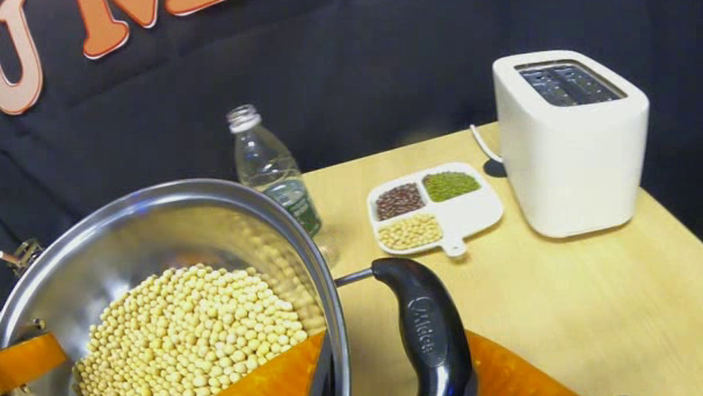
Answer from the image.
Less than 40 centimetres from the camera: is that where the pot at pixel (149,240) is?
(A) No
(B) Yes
(B) Yes
